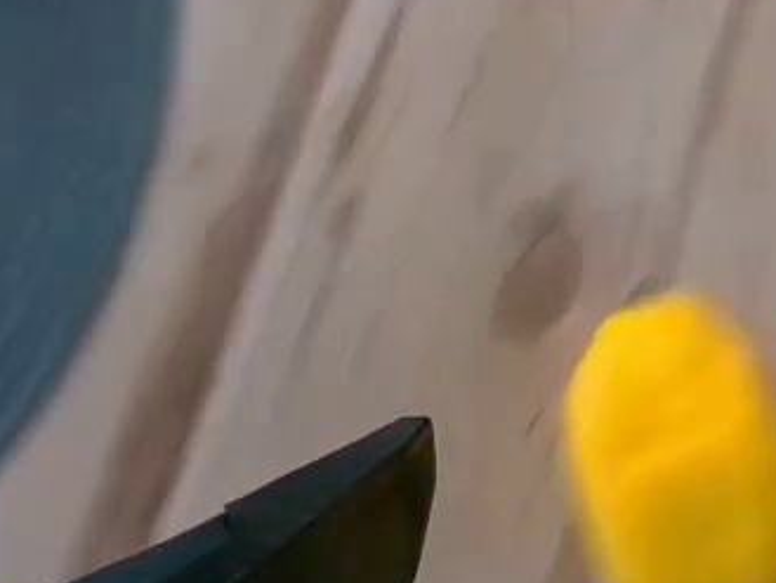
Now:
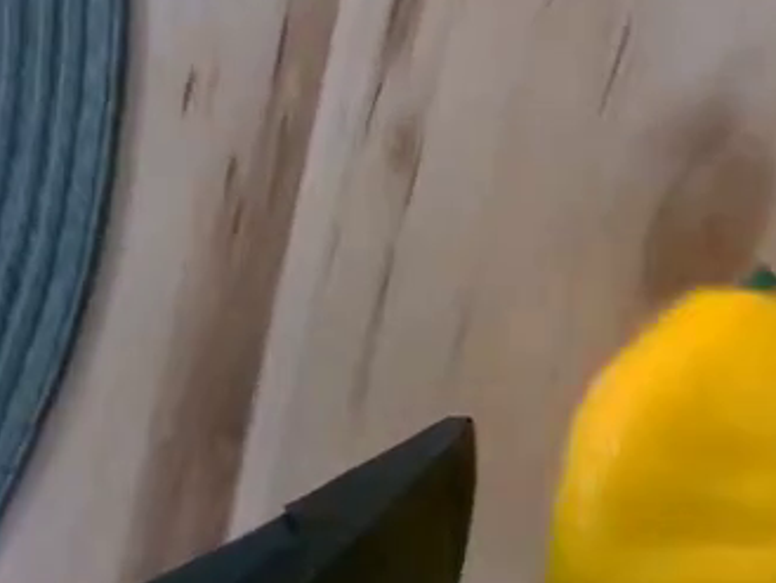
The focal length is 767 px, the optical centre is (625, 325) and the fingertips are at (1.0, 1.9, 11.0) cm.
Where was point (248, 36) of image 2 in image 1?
[243, 132]
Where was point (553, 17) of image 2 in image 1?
[452, 144]
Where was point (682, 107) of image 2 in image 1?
[533, 204]
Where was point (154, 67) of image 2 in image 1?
[175, 142]
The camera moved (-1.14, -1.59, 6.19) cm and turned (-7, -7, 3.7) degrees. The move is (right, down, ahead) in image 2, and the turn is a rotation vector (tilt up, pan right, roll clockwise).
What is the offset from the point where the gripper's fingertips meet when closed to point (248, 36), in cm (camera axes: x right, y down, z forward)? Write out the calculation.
In image 1: (243, 132)
Lens distortion: small
With the camera's turn undone = (243, 132) rotated by (7, 7, -3.7) degrees = (328, 64)
Parallax in x = 328 − 248 = 80 px
Pixels from centre = 328 − 625 = -297 px
Depth = (focal length × move right − pixels from centre × move ahead) / parallax = (767 × (-1.14) − (-297) × 6.19) / 80 = (-874.38 − (-1838.43)) / 80 = 964.05 / 80 = 12.1 cm
Right of the camera = (x − centre x) × depth / focal length = (248 − 625) × 12.1 / 767 = -5.9 cm
Down from the camera = (y − centre y) × depth / focal length = (36 − 325) × 12.1 / 767 = -4.6 cm
From the fingertips = (right, down, depth) − fingertips = (-5.9, -4.6, 12.1) − (1.0, 1.9, 11.0) = (-6.9, -6.5, 1.1) cm
Is that point where the fingertips would close? no
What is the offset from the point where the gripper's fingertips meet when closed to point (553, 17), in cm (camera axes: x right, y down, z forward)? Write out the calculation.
In image 1: (452, 144)
Lens distortion: small
With the camera's turn undone = (452, 144) rotated by (7, 7, -3.7) degrees = (529, 55)
Parallax in y = 55 − 17 = 38 px
Pixels from centre = 55 − 325 = -270 px
Depth = (focal length × move down − pixels from centre × move ahead) / parallax = (767 × (-1.59) − (-270) × 6.19) / 38 = (-1219.53 − (-1671.3)) / 38 = 451.77 / 38 = 11.9 cm
Right of the camera = (x − centre x) × depth / focal length = (553 − 625) × 11.9 / 767 = -1.1 cm
Down from the camera = (y − centre y) × depth / focal length = (17 − 325) × 11.9 / 767 = -4.8 cm
From the fingertips = (right, down, depth) − fingertips = (-1.1, -4.8, 11.9) − (1.0, 1.9, 11.0) = (-2.1, -6.7, 0.9) cm
Is that point where the fingertips would close? no
